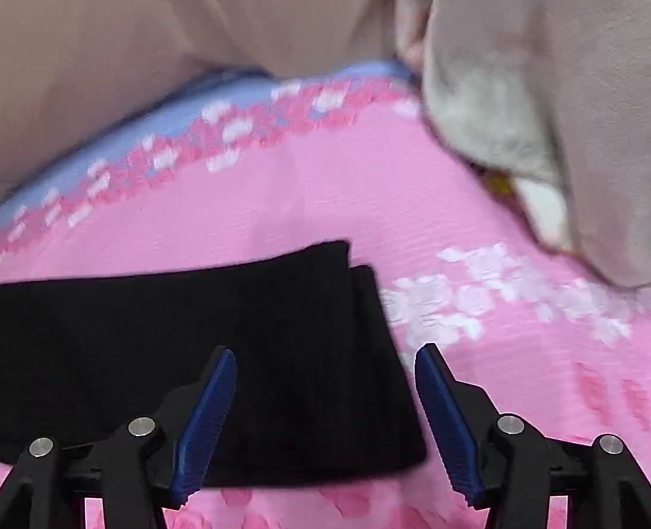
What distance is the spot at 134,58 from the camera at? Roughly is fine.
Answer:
39 centimetres
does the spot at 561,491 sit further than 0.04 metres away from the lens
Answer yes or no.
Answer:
Yes
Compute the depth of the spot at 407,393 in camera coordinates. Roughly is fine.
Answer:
19 centimetres
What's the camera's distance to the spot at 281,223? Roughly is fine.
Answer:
30 centimetres
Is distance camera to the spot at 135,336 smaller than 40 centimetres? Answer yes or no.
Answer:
Yes
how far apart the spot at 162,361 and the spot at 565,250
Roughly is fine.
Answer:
32 centimetres
